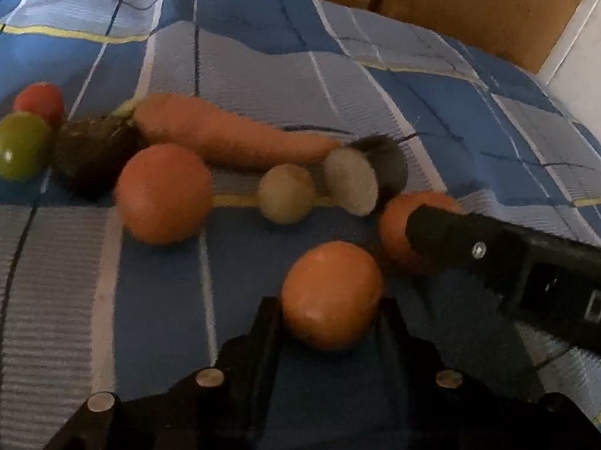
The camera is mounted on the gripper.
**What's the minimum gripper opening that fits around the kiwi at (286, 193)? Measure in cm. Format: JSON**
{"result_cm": 2.6}

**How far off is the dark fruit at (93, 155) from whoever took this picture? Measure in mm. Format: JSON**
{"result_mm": 132}

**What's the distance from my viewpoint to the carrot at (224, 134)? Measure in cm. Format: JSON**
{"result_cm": 16.5}

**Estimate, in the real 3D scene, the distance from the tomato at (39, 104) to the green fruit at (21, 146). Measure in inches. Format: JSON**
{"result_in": 1.3}

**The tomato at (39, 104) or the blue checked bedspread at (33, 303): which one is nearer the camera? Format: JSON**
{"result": "blue checked bedspread"}

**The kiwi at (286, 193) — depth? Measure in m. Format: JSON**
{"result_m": 0.151}

